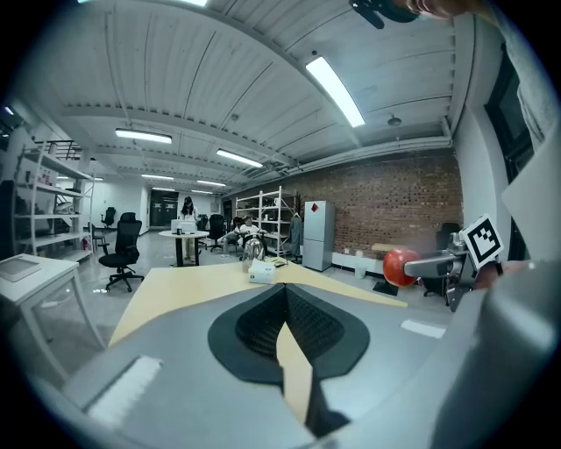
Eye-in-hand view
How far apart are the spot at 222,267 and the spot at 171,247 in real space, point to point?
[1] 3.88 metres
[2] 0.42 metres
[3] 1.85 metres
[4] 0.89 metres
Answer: 1
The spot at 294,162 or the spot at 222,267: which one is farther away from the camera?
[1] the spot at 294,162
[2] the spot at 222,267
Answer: 1
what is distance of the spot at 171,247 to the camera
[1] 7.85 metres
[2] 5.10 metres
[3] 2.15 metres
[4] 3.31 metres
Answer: 4
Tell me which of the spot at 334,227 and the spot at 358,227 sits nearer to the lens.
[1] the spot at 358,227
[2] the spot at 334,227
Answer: 1
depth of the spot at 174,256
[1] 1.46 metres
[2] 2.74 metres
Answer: 2
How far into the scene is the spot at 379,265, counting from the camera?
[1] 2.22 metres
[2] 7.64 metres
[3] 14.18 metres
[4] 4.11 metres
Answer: 1
